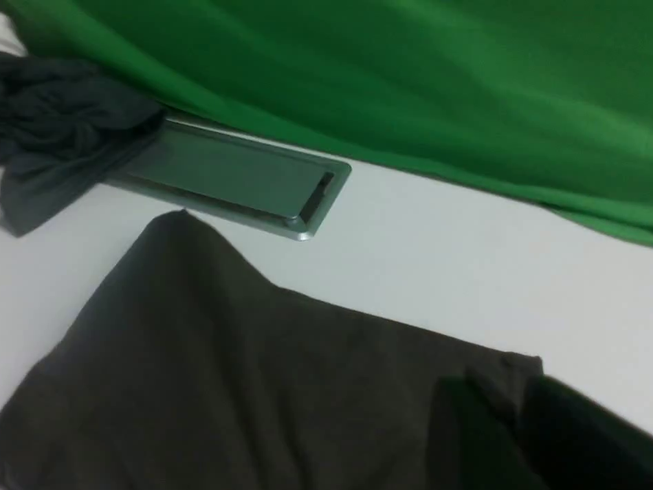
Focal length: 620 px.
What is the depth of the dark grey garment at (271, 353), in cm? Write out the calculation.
True span ≈ 33.0 cm
Edge pixels: (49, 353), (513, 353)
Apparent span = 513 - 49 = 464 px
Depth = focal length · true span / apparent span = 620 · 33.0 / 464 = 44.1 cm
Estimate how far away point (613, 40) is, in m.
0.460
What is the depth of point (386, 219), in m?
0.562
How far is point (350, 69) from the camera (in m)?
0.566
